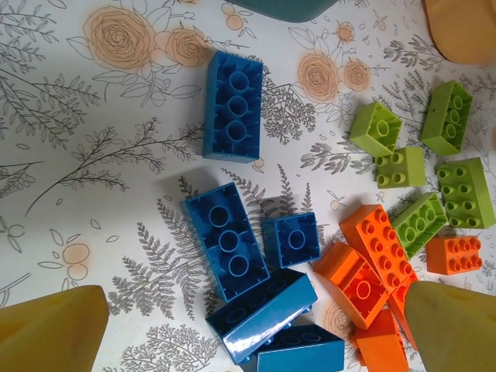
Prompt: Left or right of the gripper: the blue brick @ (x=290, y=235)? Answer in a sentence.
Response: The blue brick @ (x=290, y=235) is positioned to the gripper's right.

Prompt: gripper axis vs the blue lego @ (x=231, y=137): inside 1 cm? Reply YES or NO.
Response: NO

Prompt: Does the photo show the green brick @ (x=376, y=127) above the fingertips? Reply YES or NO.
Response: YES.

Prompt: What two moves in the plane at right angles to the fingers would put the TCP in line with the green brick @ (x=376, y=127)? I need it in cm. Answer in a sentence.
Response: Depth aside, aligning with the green brick @ (x=376, y=127) needs a move of 9.7 cm to the right and 1.0 cm up.

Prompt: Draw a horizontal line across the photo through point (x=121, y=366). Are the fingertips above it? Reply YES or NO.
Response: YES.

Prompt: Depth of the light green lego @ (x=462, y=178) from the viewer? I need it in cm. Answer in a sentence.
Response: The distance between the camera and the light green lego @ (x=462, y=178) comes out to 27.4 cm.

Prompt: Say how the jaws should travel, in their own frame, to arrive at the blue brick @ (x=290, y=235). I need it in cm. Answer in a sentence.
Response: The fingertips will meet the blue brick @ (x=290, y=235) after a gripper-frame move of 2.4 cm to the right, 4.3 cm down and 9.4 cm forward.

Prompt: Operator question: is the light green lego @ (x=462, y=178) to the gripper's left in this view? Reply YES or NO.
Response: NO

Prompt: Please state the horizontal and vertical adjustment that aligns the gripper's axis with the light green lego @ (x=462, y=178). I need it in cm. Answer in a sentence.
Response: To center the light green lego @ (x=462, y=178) on the tool axis, the gripper moves 19.2 cm to the right and 4.1 cm down.

